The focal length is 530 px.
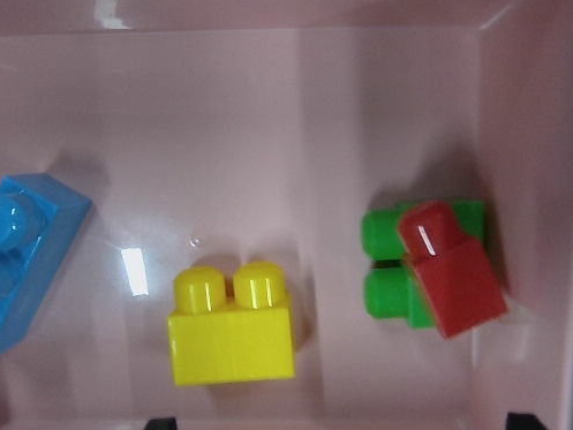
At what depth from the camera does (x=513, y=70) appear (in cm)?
24.1

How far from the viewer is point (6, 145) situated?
0.30m

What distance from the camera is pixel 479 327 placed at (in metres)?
0.29

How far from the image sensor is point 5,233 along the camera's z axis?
24.4cm

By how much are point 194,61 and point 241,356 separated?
0.16 meters

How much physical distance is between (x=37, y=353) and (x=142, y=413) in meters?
0.07

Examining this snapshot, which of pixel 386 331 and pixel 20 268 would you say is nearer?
pixel 20 268

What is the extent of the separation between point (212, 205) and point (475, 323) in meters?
0.15

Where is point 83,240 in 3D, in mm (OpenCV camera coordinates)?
(-113, 14, 300)

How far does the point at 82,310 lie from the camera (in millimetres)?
305

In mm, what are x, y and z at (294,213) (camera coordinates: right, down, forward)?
(4, -1, 294)

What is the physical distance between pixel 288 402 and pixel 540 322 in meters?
0.15

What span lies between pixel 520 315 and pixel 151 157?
0.20 meters

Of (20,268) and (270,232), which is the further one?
(270,232)

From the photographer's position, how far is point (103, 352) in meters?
0.31

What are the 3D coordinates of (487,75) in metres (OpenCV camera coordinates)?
(0.103, -0.071, 0.272)

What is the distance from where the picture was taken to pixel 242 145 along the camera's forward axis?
0.29 metres

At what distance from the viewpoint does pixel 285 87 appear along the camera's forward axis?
0.937 ft

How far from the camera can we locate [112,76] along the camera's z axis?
0.29 metres

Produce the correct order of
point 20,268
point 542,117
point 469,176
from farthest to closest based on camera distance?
point 469,176 → point 20,268 → point 542,117

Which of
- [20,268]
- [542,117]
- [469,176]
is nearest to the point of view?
[542,117]

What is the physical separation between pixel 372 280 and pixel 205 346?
0.09 m

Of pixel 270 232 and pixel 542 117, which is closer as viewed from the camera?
pixel 542 117
